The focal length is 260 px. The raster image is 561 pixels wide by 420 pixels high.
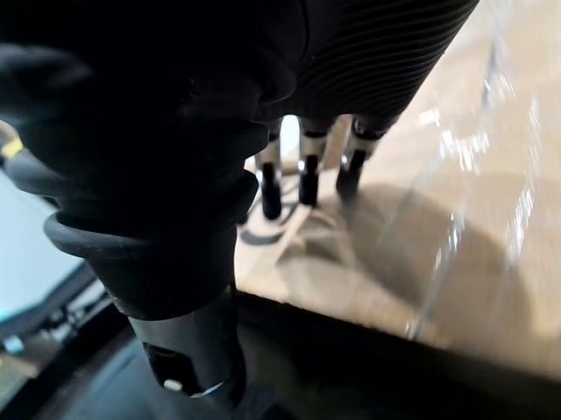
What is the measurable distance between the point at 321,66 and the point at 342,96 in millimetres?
19

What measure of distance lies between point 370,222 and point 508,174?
64 millimetres

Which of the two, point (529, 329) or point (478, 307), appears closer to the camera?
point (529, 329)

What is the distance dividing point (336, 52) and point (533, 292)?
10.5 centimetres

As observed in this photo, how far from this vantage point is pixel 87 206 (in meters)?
0.056

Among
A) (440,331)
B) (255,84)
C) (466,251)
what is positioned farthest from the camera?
(466,251)

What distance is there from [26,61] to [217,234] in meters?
0.046

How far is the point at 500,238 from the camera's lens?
0.107 m

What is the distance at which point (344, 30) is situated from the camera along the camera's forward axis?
0.062 metres

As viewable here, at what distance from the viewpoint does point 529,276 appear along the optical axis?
95 mm

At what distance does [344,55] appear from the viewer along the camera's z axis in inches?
2.71

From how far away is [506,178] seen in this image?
119mm

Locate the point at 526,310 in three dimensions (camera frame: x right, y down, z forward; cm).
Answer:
(7.4, 2.6, 7.7)

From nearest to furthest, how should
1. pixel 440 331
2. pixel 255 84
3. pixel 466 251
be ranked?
1. pixel 255 84
2. pixel 440 331
3. pixel 466 251

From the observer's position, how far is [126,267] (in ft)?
0.205

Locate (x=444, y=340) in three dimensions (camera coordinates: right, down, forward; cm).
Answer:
(4.8, 3.3, 7.4)

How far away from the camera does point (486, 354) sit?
66 millimetres

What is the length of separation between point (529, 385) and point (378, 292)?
0.213 feet

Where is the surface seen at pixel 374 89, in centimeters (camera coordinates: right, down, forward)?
(3.3, -4.3, 8.6)

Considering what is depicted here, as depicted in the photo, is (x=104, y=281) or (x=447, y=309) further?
(x=447, y=309)

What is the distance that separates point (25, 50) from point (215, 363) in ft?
0.303

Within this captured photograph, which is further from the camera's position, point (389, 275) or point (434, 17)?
point (389, 275)

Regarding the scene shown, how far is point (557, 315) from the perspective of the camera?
8.3 cm
